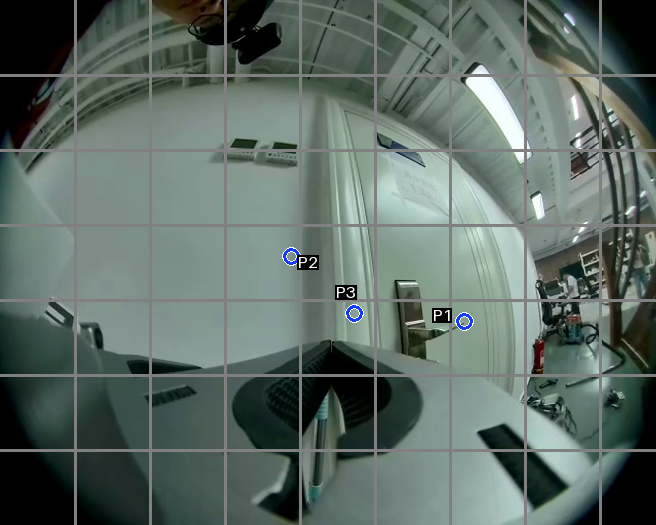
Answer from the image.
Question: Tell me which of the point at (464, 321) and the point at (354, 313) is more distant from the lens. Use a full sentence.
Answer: Comparing the point at (464, 321) with the point at (354, 313), the object at greater depth is the point at (464, 321).

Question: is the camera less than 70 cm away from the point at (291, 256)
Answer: Yes.

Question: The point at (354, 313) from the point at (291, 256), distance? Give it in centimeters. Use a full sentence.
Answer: Between the point at (354, 313) and the point at (291, 256), the distance is 16.5 cm.

